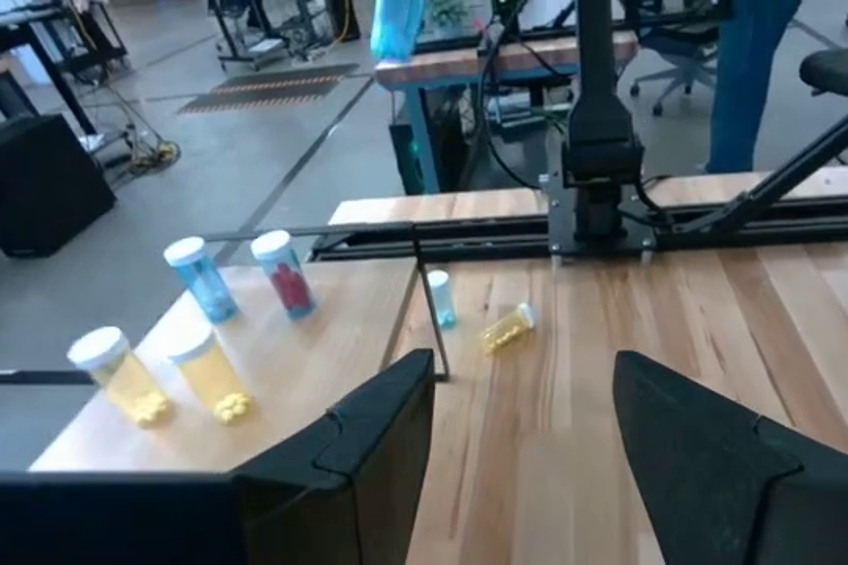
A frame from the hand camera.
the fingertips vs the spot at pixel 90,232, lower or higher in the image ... Lower.
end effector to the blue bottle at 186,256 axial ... 24 centimeters.
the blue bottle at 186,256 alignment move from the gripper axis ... 22 centimeters to the left / 4 centimeters down.
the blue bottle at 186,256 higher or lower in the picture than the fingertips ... Higher.
